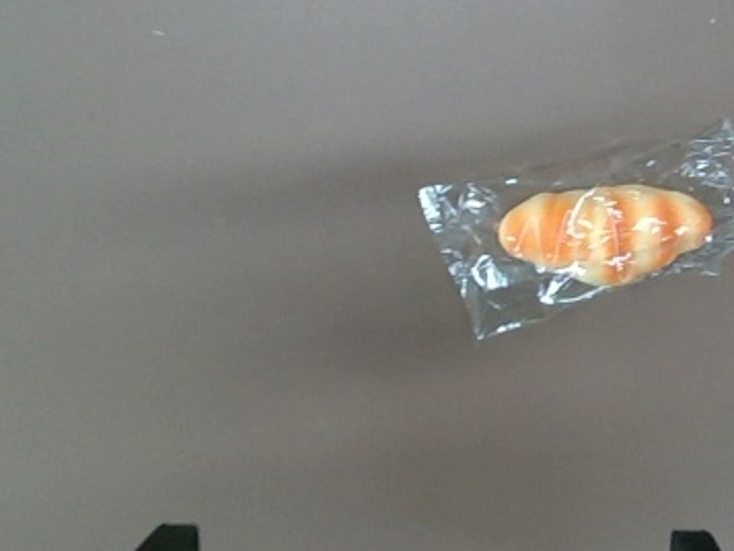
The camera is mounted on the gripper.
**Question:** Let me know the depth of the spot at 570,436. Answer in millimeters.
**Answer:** Around 550 mm.

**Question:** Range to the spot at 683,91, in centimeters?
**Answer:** Approximately 47 cm.

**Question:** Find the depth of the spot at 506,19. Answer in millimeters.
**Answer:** About 468 mm from the camera.

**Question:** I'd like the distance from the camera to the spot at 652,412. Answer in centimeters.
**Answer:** 54 cm, roughly.

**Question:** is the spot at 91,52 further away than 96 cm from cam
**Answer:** Nope.

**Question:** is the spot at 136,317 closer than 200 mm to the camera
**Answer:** Nope.

